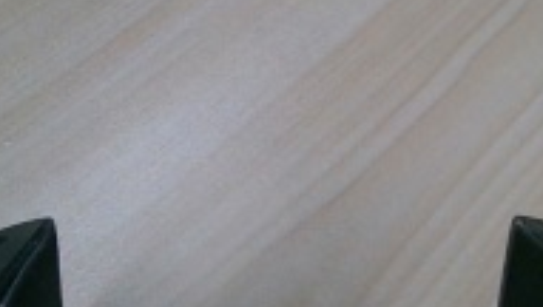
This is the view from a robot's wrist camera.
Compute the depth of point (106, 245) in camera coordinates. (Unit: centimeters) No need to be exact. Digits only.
13
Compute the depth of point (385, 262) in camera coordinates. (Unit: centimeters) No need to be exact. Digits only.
14
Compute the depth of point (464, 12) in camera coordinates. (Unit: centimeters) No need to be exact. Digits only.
18
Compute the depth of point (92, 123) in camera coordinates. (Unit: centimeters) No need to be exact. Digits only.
14
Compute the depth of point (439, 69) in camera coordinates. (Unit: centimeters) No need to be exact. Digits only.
17
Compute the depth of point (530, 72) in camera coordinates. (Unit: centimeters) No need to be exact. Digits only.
17
